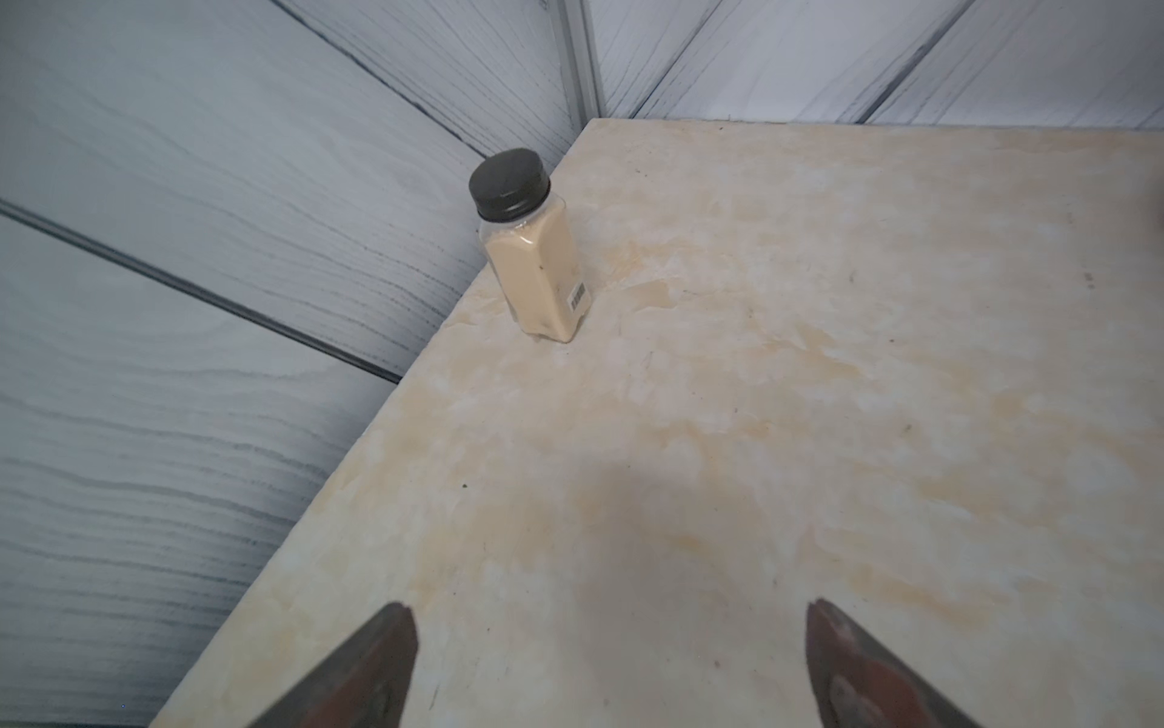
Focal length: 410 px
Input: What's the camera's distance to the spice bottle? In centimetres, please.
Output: 22.3 cm.
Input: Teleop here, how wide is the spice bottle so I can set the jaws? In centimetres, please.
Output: 5.2 cm.
